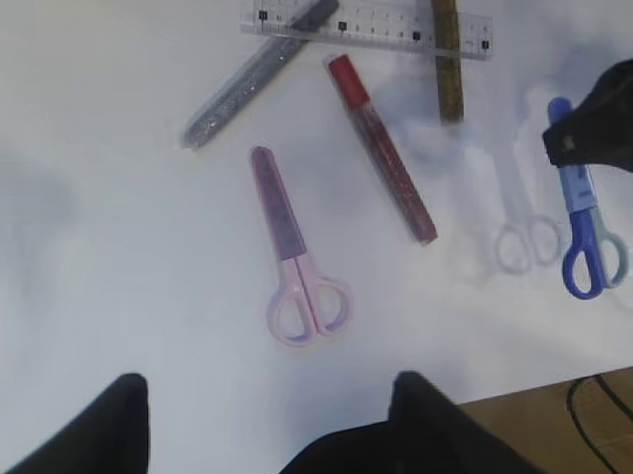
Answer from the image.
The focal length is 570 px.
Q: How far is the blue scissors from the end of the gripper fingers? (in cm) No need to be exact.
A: 32 centimetres
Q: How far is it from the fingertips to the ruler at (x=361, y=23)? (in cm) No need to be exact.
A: 30 centimetres
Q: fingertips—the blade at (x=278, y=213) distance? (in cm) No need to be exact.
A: 23 centimetres
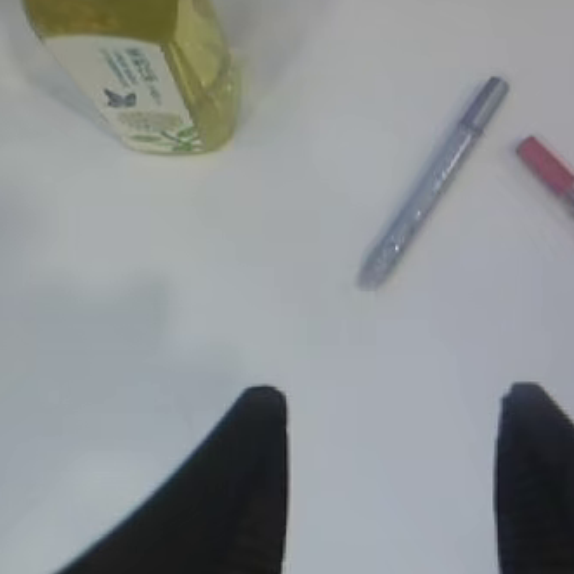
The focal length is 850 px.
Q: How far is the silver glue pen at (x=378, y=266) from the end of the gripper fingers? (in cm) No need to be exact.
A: 29 centimetres
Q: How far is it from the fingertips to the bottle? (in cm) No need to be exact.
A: 24 centimetres
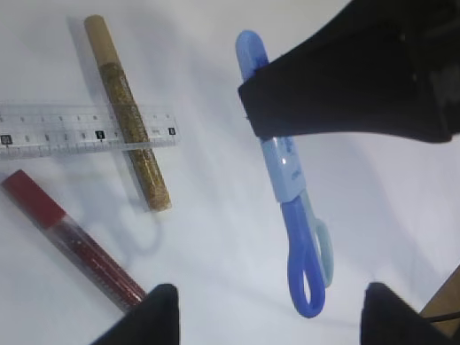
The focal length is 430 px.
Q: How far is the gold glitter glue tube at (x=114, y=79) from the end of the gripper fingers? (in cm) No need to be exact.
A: 21 centimetres
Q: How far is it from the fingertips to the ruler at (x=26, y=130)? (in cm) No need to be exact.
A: 18 centimetres
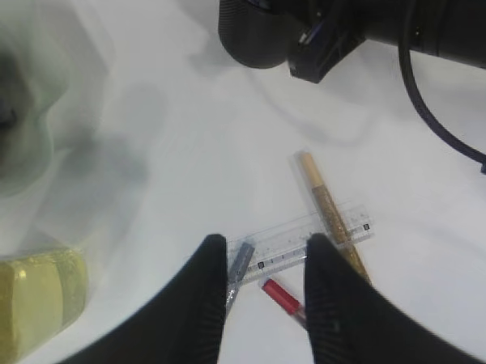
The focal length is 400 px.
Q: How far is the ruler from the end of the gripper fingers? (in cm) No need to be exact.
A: 24 centimetres
